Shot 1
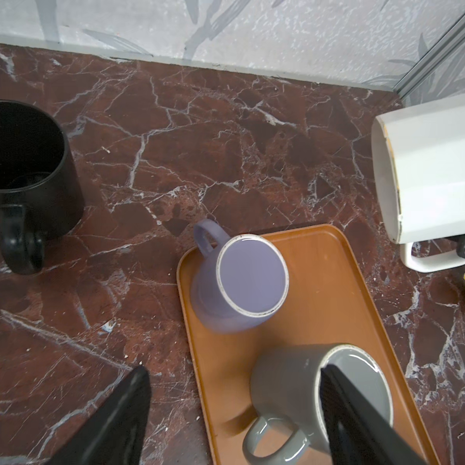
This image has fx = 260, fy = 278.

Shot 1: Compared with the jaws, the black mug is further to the left in the image.
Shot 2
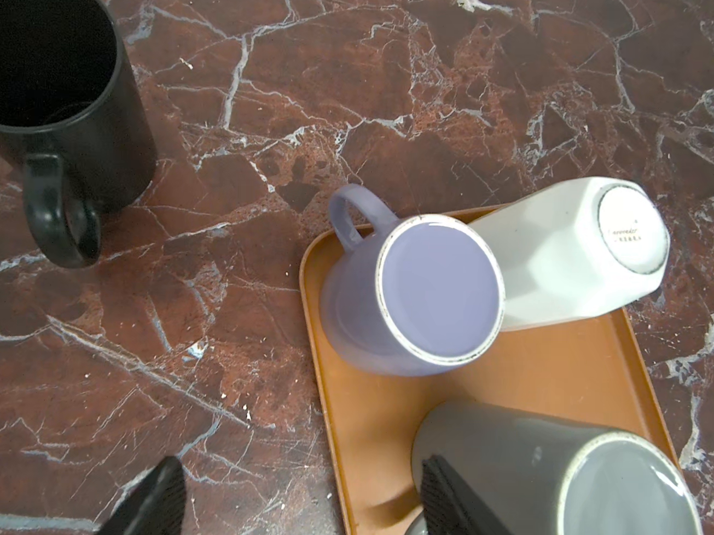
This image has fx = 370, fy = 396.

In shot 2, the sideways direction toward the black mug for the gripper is left.
